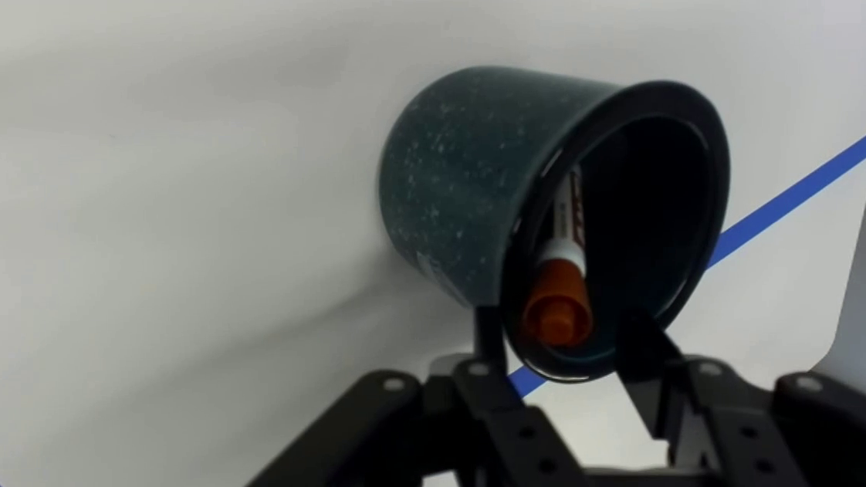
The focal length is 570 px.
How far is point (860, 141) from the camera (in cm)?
43.8
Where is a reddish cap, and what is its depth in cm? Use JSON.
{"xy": [557, 321], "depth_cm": 15.7}
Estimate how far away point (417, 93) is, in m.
0.219
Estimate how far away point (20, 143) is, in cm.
15.8
